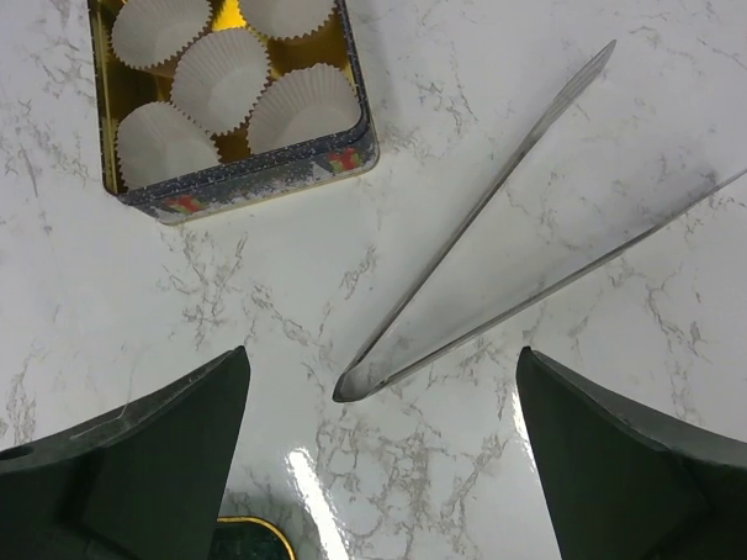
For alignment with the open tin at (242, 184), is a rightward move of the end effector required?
No
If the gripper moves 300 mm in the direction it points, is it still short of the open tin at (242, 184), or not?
No
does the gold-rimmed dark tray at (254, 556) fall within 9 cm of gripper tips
No
